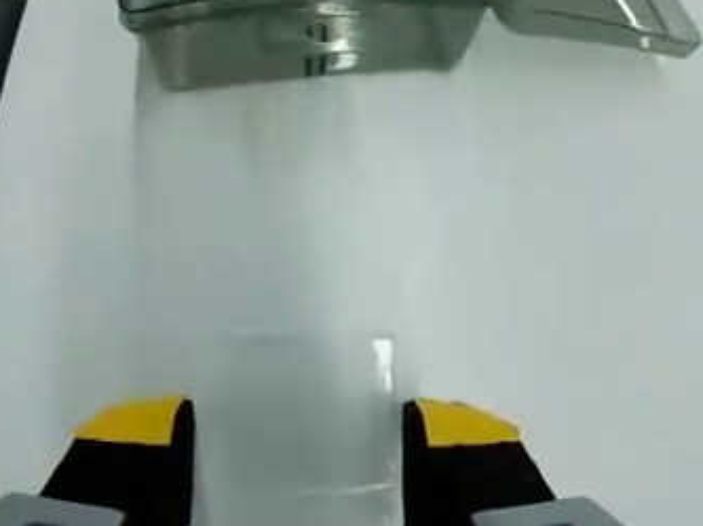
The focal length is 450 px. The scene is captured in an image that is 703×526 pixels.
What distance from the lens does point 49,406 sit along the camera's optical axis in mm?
119

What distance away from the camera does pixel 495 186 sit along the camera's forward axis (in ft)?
0.488

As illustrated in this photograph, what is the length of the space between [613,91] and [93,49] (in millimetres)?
225

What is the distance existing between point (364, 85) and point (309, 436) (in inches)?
4.70

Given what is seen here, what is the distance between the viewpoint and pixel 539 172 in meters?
0.152

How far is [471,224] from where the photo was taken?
0.145 meters

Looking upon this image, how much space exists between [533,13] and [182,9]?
10.8cm

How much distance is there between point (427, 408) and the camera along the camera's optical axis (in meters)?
0.104

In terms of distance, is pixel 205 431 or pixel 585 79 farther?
pixel 585 79

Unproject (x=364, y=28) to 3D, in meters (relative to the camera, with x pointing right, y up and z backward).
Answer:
(0.005, 0.071, -0.123)

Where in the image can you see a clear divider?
(313,482)

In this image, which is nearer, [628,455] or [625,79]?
[628,455]

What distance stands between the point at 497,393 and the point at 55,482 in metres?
0.123

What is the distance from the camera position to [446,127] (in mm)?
152

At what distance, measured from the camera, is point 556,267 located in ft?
0.475

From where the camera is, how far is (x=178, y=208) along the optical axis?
137 millimetres

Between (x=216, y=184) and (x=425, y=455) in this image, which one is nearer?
(x=425, y=455)

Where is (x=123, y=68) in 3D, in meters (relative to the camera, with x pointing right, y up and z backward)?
(-0.088, 0.074, -0.146)
